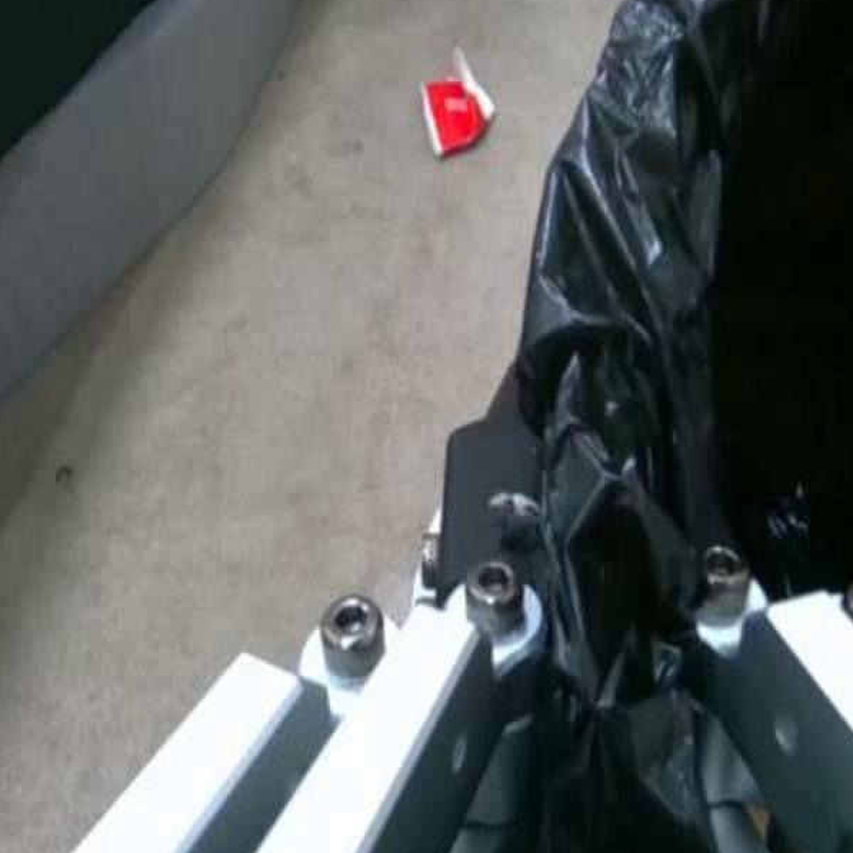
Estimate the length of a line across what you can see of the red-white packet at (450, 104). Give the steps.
Real span ~ 8.8 cm
Edge pixels: (426, 120), (481, 86)
Span in pixels = sqrt((481 - 426)**2 + (120 - 86)**2) = 65 px
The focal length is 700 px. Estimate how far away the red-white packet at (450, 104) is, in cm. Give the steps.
Depth = focal length * real span / span in pixels = 700 * 8.8 / 65 = 94.8 cm
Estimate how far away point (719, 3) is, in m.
0.118
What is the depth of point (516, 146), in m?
0.942
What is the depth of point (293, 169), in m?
0.964
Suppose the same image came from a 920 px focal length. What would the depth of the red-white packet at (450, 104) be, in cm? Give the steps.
Depth = focal length * real span / span in pixels = 920 * 8.8 / 65 = 124.6 cm
